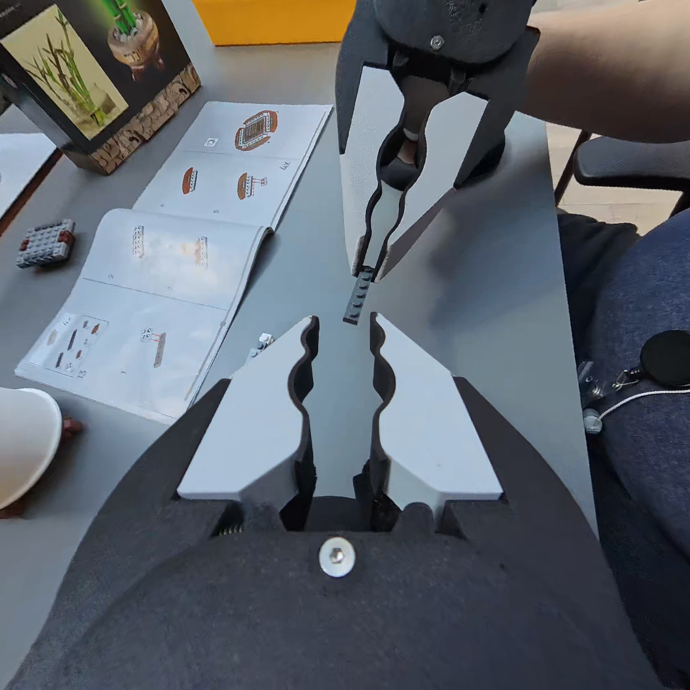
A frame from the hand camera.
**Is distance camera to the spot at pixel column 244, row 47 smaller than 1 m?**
Yes.

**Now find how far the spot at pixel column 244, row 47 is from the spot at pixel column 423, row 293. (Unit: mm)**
Straight-line distance, the spot at pixel column 423, row 293 to the spot at pixel column 244, row 47: 495 mm.

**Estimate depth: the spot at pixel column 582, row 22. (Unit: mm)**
The spot at pixel column 582, row 22 lies at roughly 204 mm from the camera.

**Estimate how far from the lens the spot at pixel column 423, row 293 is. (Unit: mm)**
The camera is separated from the spot at pixel column 423, row 293 by 245 mm.

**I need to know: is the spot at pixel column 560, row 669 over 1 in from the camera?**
Yes.

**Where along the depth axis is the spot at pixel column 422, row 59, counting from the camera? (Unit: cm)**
The camera sees the spot at pixel column 422, row 59 at a depth of 15.1 cm.

